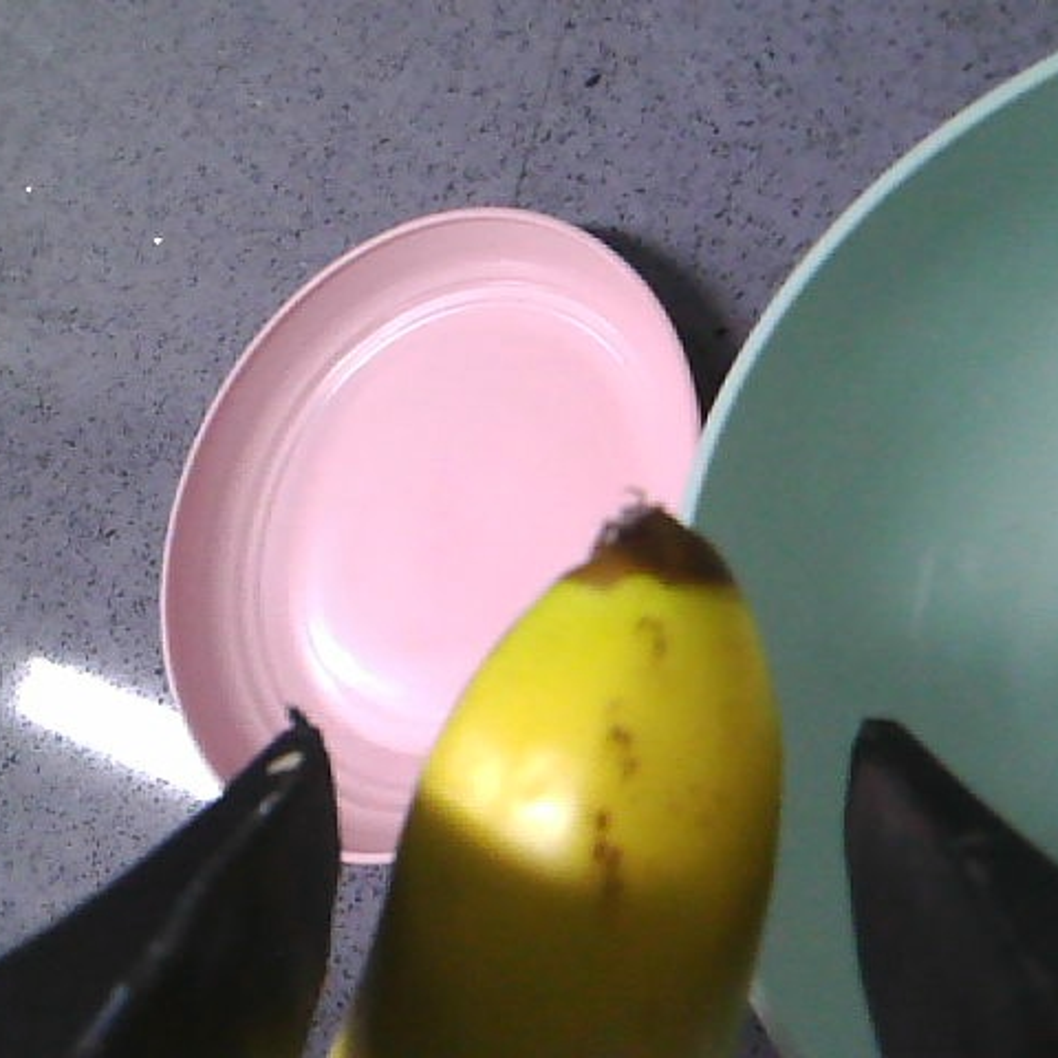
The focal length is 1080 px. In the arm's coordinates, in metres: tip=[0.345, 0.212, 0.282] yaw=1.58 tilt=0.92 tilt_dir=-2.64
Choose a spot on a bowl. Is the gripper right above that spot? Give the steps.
Bowl: pixel (1012, 508)
Where the gripper would land: (585, 799)
Gap right in the image ≈ 0.031 m
Gap up in the image ≈ 0.072 m
Image right, in the arm's axes = (cos(yaw), sin(yaw)) = (cos(1.58), sin(1.58)) = (-0.009, 1.000)
Image up, in the arm's axes = (-sin(yaw), cos(yaw)) = (-1.000, -0.009)
Move = gap right × image right + gap up × image up = 0.031 × (-0.009, 1.000) + 0.072 × (-1.000, -0.009) = (-0.072, 0.030) m
Target = tip + move = (0.345, 0.212) + (-0.072, 0.030) = (0.273, 0.242) m
Length of the move = √((-0.072)² + 0.030²) = 0.078 m
Lined up (within 0.02 m)? 0.078 ≥ 0.02, so no
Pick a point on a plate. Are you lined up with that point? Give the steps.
Plate: pixel (419, 508)
Where the gripper would land: (585, 799)
Gap right in the image ≈ -0.141 m
Gap up in the image ≈ 0.119 m
Image right, in the arm's axes = (cos(yaw), sin(yaw)) = (cos(1.58), sin(1.58)) = (-0.009, 1.000)
Image up, in the arm's axes = (-sin(yaw), cos(yaw)) = (-1.000, -0.009)
Move = gap right × image right + gap up × image up = -0.141 × (-0.009, 1.000) + 0.119 × (-1.000, -0.009) = (-0.118, -0.142) m
Target = tip + move = (0.345, 0.212) + (-0.118, -0.142) = (0.227, 0.070) m
Length of the move = √((-0.118)² + (-0.142)²) = 0.185 m
Lined up (within 0.02 m)? 0.185 ≥ 0.02, so no
